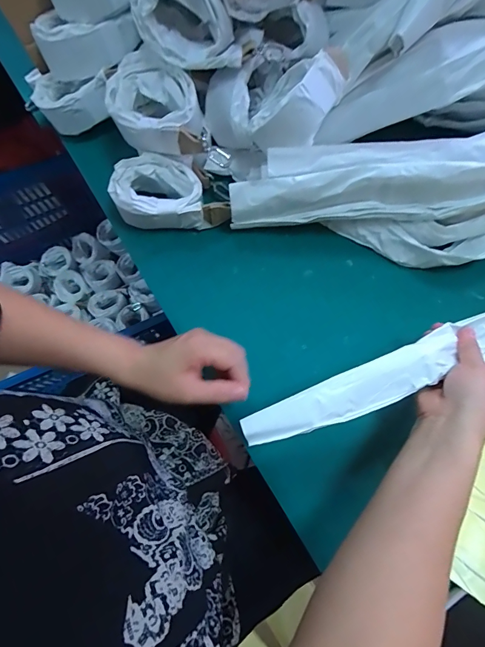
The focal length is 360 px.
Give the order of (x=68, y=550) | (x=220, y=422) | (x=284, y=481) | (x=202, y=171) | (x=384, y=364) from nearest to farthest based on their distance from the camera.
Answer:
(x=68, y=550) < (x=384, y=364) < (x=284, y=481) < (x=202, y=171) < (x=220, y=422)

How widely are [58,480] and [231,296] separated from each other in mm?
310

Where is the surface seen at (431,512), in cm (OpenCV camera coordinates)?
(14.0, 14.0, 27.0)

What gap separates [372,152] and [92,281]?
95.3 centimetres

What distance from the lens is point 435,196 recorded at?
39.9cm

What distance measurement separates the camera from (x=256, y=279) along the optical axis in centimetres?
47.9

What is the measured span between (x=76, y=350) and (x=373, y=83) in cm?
43.2

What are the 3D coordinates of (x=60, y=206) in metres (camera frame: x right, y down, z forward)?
(-0.497, -0.319, 0.998)

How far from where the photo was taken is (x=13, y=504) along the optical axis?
198 millimetres

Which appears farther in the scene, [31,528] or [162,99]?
[162,99]

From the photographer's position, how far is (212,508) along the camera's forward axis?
44.9 centimetres

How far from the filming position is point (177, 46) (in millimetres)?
403

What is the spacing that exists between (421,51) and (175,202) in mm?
313

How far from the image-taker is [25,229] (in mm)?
1093

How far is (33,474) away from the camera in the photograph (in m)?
0.213

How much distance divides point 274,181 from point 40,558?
0.374 meters

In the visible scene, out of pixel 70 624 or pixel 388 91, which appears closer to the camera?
pixel 70 624

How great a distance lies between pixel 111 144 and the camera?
0.506m

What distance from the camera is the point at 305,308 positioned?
0.472 meters

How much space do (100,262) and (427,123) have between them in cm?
94.5

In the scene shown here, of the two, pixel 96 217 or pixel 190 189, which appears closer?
pixel 190 189

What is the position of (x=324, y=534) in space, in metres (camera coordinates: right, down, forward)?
(0.084, 0.216, 0.375)

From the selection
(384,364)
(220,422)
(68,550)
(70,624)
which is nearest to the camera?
(70,624)
